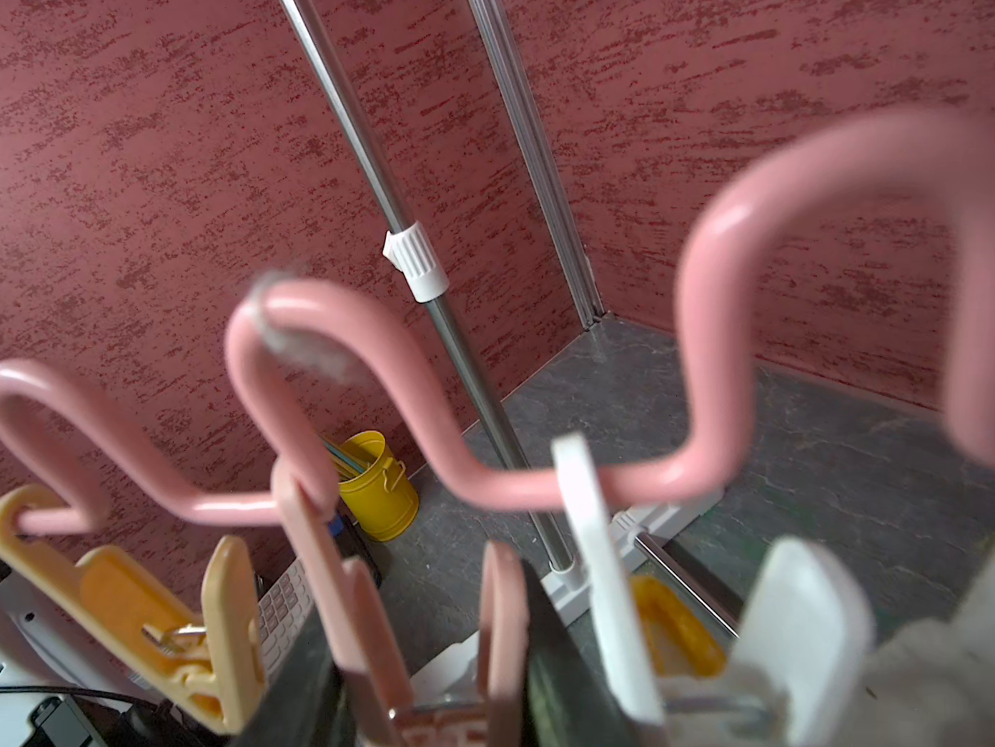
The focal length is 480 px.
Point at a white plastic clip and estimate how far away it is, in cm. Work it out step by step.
Position in the image: (407, 252)
Edges: (399, 233), (432, 299)
Apparent size = √((432 - 399)² + (299 - 233)²) = 74 px
Physical size ≈ 4.9 cm
Distance from the camera = focal length × physical size / apparent size = 480 × 4.9 / 74 = 31.8 cm
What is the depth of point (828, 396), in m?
0.564
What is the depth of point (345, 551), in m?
0.669
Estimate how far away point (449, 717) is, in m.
0.077
